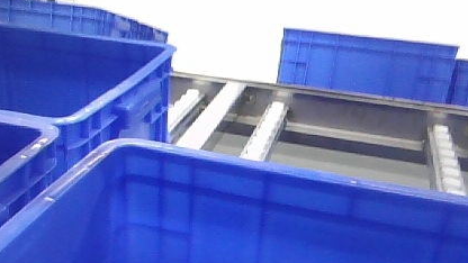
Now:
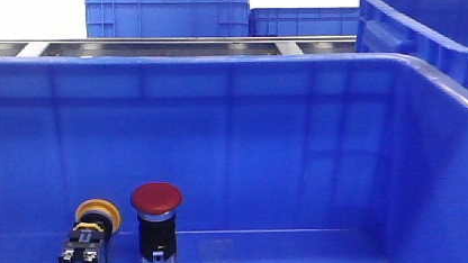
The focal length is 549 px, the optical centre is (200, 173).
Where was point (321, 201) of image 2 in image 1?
out of view
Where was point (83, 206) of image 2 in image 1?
out of view
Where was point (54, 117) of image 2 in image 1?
[261, 216]
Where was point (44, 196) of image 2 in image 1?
out of view
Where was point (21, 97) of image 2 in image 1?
[236, 194]
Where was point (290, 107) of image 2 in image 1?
out of view
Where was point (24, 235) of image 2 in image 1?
out of view
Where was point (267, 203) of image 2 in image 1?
out of view
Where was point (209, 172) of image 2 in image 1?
out of view
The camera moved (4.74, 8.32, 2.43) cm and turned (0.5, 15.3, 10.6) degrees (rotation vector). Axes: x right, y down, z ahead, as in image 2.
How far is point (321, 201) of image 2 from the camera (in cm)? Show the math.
In image 1: out of view, so can't triangulate
Depth by eye ≈ 45.5 cm
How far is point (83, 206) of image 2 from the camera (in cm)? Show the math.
In image 1: out of view, so can't triangulate
Depth by eye ≈ 45.1 cm
